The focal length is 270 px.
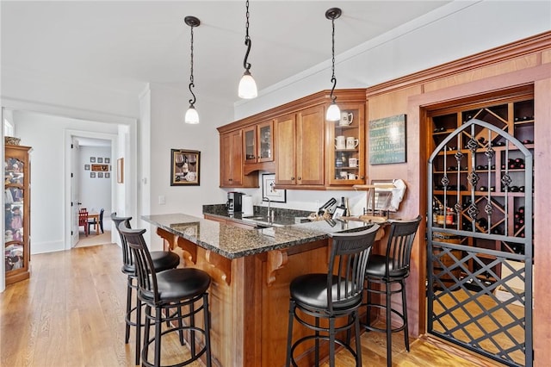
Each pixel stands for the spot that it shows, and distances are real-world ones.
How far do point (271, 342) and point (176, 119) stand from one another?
3560 millimetres

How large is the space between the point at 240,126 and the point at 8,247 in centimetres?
368

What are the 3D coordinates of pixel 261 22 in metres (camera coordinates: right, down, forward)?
(-0.13, -1.52, 2.58)

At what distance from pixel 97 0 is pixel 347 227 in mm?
2767

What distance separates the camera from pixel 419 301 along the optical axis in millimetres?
2465

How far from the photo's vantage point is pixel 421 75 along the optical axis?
2379 millimetres

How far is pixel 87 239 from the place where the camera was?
261 inches

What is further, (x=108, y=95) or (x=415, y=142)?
(x=108, y=95)

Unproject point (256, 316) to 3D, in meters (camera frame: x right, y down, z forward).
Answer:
(-0.12, 0.83, 1.70)

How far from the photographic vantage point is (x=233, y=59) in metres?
3.34

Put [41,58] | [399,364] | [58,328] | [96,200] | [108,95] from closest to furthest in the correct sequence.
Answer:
[399,364] < [58,328] < [41,58] < [108,95] < [96,200]

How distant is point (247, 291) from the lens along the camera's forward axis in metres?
1.64

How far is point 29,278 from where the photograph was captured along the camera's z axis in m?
3.90

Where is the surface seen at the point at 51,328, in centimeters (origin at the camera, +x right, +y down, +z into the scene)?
(-213, 138, 258)

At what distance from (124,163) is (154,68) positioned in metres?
2.61

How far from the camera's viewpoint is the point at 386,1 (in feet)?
7.55

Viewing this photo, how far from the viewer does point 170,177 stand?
4.23 metres

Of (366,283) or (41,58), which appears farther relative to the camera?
(41,58)

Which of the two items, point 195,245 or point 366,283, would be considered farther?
point 366,283

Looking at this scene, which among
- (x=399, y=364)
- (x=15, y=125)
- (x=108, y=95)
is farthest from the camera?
(x=15, y=125)

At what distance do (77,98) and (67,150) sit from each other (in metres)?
2.22

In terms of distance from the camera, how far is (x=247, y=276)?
1.64 m

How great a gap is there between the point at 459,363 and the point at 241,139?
3.60 meters
